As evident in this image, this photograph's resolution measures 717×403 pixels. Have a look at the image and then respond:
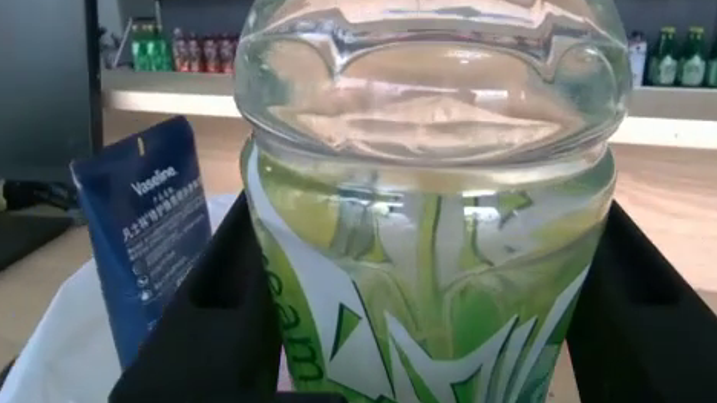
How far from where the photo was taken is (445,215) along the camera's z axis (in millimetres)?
74

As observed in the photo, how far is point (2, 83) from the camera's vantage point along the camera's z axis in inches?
18.74

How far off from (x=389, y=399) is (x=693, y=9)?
6.276 ft

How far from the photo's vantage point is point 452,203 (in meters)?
0.07

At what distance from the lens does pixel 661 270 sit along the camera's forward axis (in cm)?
8.6

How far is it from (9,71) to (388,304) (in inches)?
20.88

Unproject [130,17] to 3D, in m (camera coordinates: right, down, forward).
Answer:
(-0.951, -0.772, 2.092)

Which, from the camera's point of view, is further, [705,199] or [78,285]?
[705,199]

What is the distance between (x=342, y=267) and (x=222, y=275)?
2.6cm

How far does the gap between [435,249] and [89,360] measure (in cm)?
28.1

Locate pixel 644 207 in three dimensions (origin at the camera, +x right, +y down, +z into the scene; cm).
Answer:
(25.7, 0.5, 43.8)

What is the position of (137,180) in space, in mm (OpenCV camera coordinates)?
(-101, -10, 234)

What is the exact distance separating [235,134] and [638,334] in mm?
531

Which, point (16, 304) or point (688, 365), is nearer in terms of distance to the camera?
point (688, 365)

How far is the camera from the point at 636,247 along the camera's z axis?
0.09 m

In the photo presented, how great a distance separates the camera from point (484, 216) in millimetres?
75

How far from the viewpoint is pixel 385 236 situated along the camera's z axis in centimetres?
7.5

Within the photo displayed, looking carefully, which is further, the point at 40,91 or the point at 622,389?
the point at 40,91

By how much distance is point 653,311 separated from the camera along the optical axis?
7.8 centimetres

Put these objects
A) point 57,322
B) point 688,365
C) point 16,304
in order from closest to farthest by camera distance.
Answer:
point 688,365 < point 57,322 < point 16,304

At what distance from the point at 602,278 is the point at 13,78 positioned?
1.788 feet

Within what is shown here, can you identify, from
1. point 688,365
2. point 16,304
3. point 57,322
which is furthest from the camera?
point 16,304

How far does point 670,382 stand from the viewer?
66 millimetres
